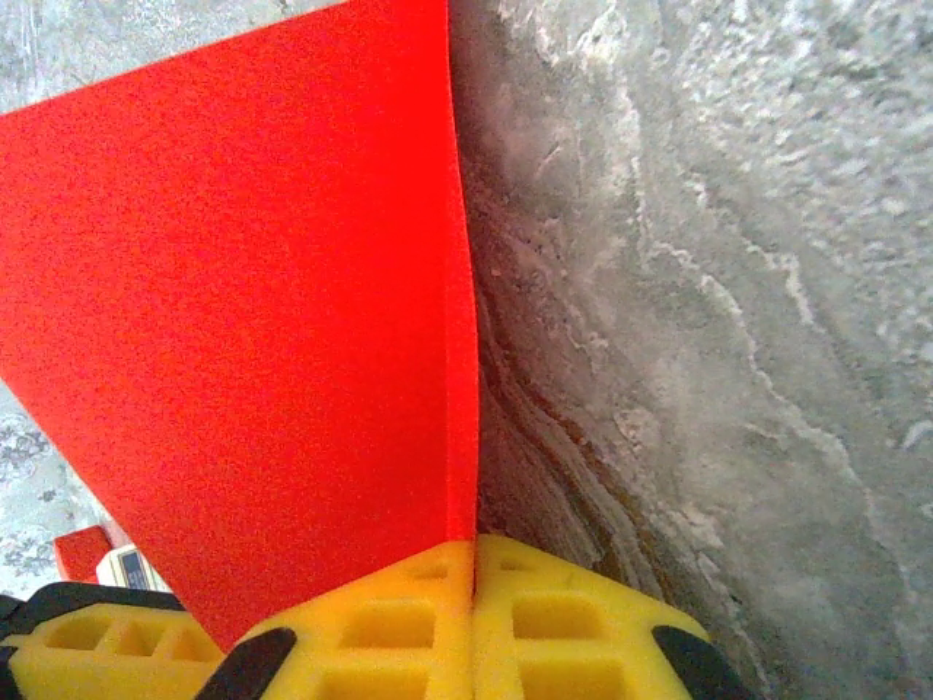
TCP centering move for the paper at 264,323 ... Left: 35 mm; up: 36 mm
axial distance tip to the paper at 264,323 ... 18 mm
